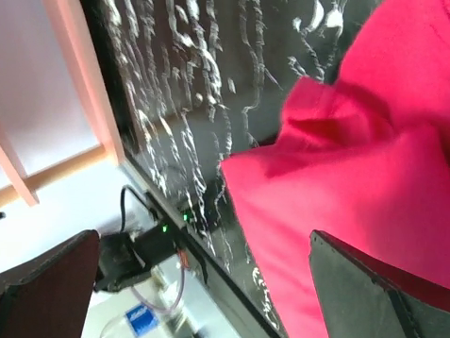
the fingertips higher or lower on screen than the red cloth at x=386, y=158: lower
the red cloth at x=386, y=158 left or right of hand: right
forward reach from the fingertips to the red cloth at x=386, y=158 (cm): 1.1
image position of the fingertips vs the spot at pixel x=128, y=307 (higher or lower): higher
